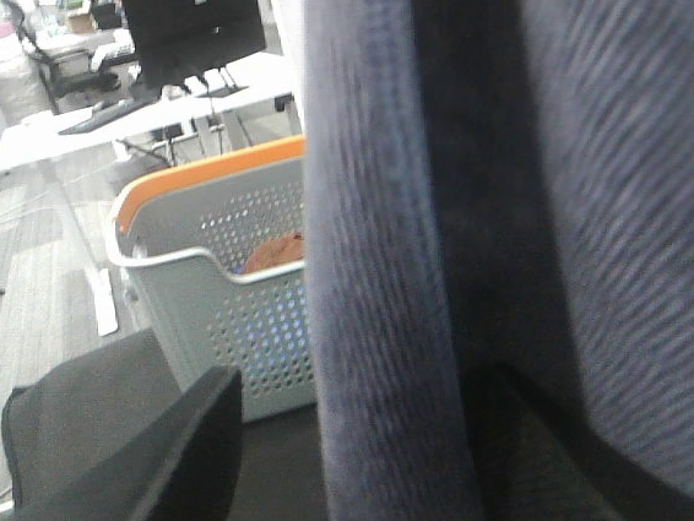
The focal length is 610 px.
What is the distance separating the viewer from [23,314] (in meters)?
2.179

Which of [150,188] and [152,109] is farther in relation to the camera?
[152,109]

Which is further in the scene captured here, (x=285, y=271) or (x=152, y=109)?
(x=152, y=109)

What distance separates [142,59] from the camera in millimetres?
1882

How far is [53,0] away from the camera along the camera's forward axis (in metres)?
4.210

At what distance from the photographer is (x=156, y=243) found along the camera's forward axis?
68.0 centimetres

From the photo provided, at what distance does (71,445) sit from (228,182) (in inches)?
12.66

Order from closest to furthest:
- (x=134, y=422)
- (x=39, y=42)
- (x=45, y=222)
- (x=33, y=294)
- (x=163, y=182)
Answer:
1. (x=134, y=422)
2. (x=163, y=182)
3. (x=33, y=294)
4. (x=45, y=222)
5. (x=39, y=42)

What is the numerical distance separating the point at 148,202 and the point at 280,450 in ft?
1.006

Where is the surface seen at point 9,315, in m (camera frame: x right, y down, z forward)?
(-1.179, 0.192, 2.188)

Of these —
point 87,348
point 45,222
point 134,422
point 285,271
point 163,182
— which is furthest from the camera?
point 45,222

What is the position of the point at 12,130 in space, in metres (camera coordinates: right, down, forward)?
(-1.117, -0.436, 2.085)

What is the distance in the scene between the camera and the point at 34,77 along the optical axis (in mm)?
4006

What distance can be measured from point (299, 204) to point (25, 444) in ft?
1.282

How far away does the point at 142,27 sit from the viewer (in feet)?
6.023

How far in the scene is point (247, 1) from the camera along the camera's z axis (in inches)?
81.58

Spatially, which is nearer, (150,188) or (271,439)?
(271,439)

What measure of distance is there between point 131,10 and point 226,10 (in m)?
0.341

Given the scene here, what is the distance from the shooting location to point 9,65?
13.008ft

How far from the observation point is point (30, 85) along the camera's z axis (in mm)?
3979

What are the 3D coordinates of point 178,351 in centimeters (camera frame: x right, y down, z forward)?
(-14.3, 7.7, 52.7)

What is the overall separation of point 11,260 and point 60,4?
2.475 metres

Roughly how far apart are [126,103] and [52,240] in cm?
98.1
